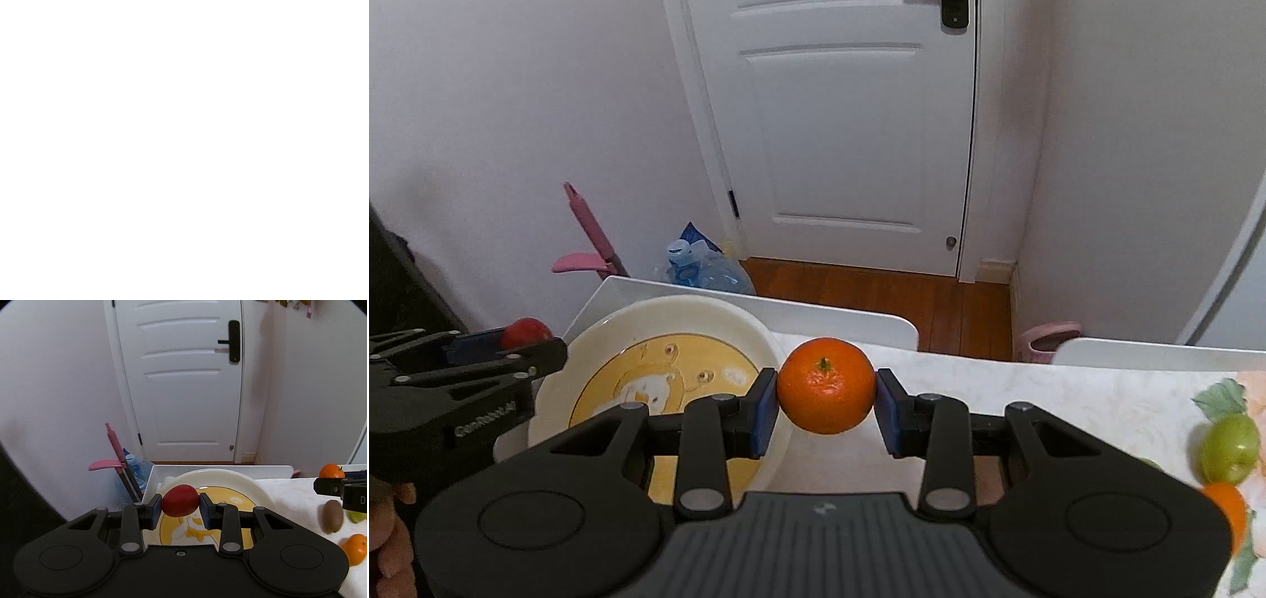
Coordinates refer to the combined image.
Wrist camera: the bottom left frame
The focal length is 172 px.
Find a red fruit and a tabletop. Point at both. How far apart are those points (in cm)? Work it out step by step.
Red fruit: pixel (180, 501), depth ≈ 13.3 cm
Tabletop: pixel (291, 495), depth ≈ 27.0 cm
Difference in the image plane ≈ 21.1 cm
Depth difference = 27.0 - 13.3 = 13.7 cm
Distance = √(difference in the image plane² + depth difference²) = √(21.1² + 13.7²) = 25.2 cm
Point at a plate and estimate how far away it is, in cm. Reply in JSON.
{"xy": [232, 476], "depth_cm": 28.4}
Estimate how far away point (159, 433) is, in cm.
130.7
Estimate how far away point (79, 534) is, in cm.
6.1
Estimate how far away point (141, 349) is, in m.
0.886
